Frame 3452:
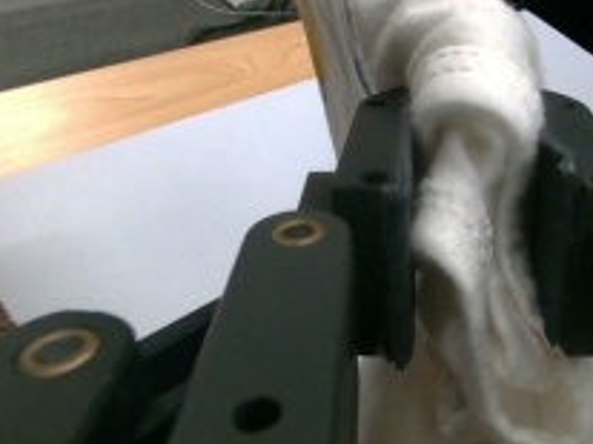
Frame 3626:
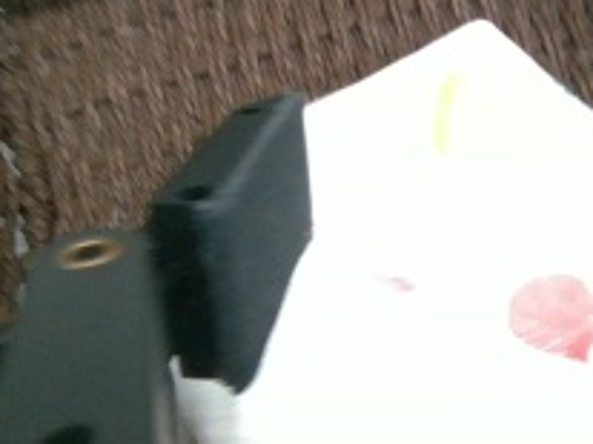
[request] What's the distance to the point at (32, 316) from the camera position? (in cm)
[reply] approximately 7.3 centimeters
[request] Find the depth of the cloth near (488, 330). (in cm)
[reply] approximately 18.9 centimeters
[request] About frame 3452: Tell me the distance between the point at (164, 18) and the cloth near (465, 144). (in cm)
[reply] approximately 175.1 centimeters
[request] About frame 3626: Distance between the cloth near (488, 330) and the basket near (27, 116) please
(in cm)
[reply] approximately 17.0 centimeters
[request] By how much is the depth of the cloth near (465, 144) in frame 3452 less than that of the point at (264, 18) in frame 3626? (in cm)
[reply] 13.8 centimeters
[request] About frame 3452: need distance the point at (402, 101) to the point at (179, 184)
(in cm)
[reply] approximately 31.2 centimeters
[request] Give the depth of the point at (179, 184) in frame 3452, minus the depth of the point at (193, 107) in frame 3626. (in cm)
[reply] 17.8 centimeters
